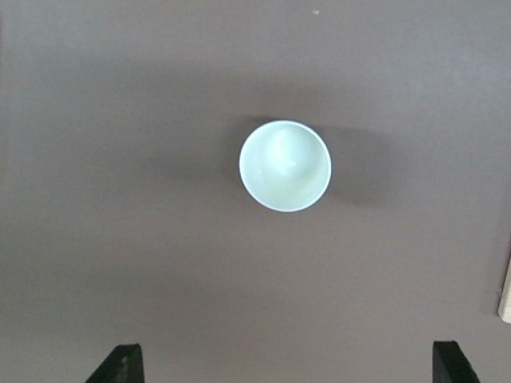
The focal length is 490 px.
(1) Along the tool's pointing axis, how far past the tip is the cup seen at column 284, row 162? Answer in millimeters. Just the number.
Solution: 317
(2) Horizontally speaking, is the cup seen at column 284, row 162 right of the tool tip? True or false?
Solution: false
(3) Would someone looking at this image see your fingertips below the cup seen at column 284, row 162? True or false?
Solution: true
